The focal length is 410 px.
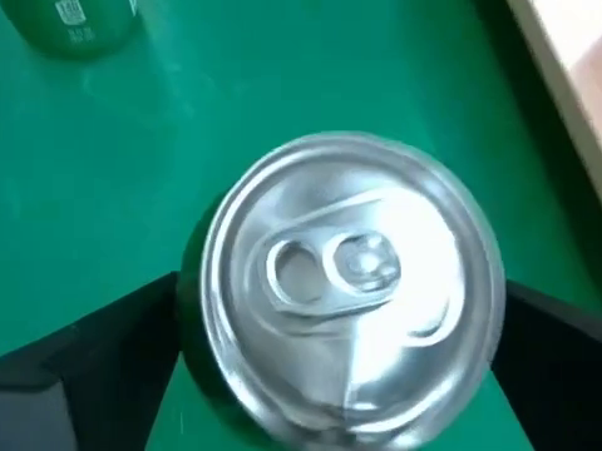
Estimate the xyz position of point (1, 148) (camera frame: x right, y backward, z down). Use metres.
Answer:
(-0.145, -0.193, -0.037)

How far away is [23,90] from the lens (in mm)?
205

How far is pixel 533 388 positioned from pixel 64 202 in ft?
0.642

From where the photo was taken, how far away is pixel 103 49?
0.215 metres

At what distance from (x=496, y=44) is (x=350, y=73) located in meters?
0.106

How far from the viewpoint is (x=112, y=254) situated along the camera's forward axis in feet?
0.602

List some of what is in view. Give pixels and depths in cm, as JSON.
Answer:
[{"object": "green soda can", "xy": [346, 295], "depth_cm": 7.1}]

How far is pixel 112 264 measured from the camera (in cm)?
18.2

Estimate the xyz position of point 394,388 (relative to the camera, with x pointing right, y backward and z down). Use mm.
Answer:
(16, -69, 28)

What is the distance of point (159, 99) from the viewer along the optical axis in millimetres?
215

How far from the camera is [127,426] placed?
74 mm

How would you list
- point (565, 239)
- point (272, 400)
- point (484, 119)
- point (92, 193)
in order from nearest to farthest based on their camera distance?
point (272, 400), point (92, 193), point (565, 239), point (484, 119)

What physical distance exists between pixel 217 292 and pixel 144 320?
1.9 centimetres

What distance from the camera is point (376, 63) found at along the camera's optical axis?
244 mm

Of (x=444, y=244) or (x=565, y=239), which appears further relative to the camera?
(x=565, y=239)

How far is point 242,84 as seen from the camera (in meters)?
0.225

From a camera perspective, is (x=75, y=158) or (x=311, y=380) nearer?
(x=311, y=380)

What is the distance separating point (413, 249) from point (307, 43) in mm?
202
